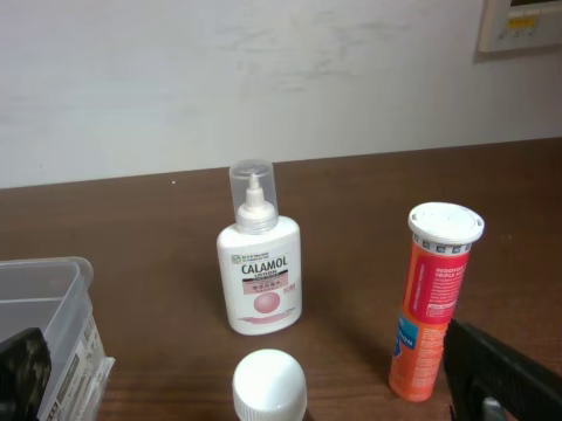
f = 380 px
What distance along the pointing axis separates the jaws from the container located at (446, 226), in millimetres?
around 98 mm
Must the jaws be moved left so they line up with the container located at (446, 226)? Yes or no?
no
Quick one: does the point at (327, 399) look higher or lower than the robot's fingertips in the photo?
lower
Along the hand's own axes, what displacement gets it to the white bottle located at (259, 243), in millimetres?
right 19 mm, down 64 mm and forward 165 mm
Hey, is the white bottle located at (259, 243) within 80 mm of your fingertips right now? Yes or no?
no
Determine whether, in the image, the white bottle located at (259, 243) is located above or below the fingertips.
above
